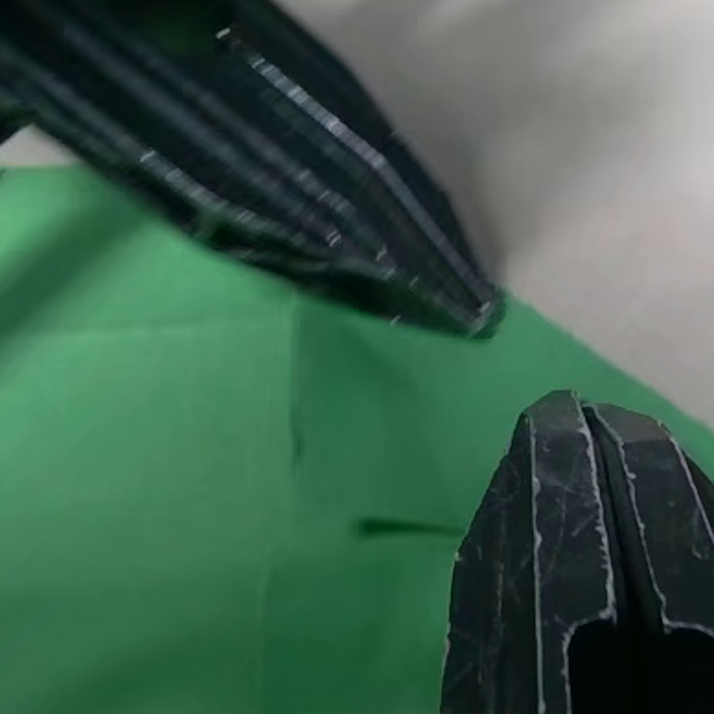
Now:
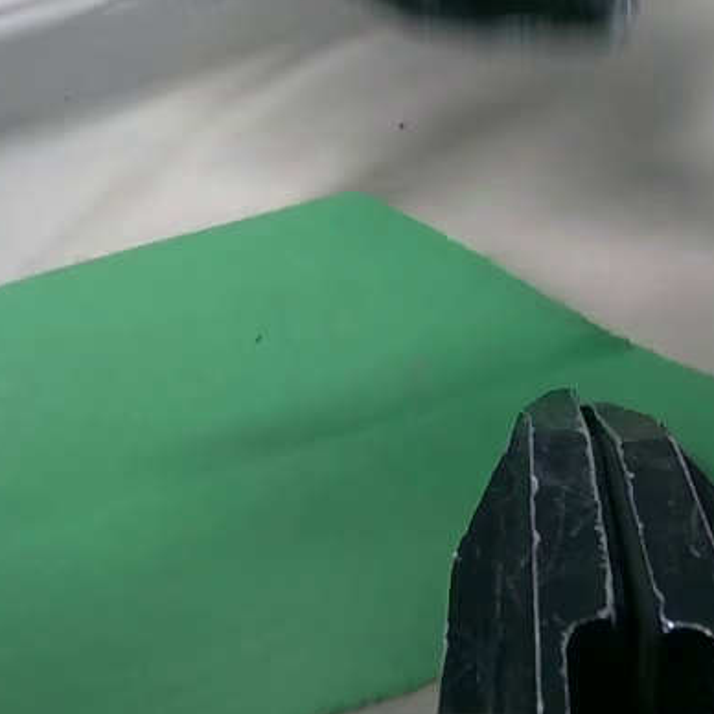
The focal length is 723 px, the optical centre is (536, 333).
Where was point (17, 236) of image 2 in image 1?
out of view
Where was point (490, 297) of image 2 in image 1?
hidden
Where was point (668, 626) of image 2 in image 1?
on the gripper
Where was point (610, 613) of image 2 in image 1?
on the gripper
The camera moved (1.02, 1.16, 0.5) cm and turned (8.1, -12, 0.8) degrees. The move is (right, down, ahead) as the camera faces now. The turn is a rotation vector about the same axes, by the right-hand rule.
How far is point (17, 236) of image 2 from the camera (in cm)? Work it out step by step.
Same point in image 1: out of view, so can't triangulate
Depth by eye ~ 17.1 cm
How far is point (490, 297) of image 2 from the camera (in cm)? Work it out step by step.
Same point in image 1: hidden, so can't triangulate
Depth by eye ~ 12.4 cm
